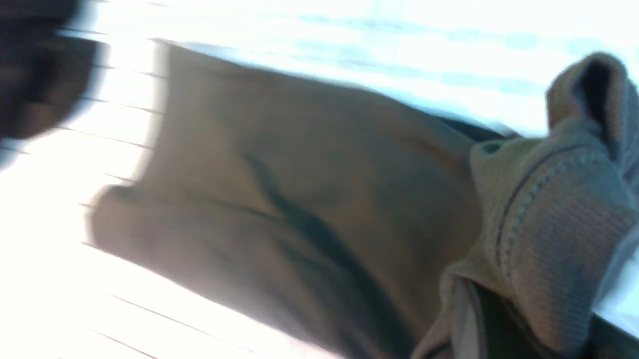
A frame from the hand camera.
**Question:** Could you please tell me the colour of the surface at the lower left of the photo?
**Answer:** The surface at the lower left is white.

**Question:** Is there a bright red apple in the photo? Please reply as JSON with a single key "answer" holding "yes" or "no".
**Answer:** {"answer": "no"}

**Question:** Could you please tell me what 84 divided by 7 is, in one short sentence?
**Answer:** 84 divided by 7 is 12.

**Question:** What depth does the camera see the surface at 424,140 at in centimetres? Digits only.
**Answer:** 39.5

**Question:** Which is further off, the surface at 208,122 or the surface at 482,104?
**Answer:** surface at 208,122

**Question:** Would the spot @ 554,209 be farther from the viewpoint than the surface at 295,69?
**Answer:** No

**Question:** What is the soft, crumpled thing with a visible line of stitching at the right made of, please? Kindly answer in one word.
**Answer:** Fabric

